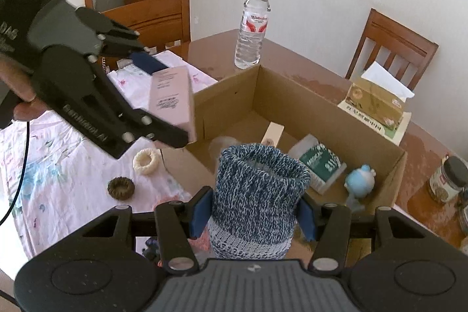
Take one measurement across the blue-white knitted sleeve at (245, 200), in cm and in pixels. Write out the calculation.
Actual size ≈ 4.2 cm
Opposite edges: (213, 196), (295, 208)
Size in the image = √((295 - 213)² + (208 - 196)²) = 83 px
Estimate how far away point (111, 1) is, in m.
2.107
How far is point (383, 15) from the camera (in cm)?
98.5
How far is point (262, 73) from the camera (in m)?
0.421
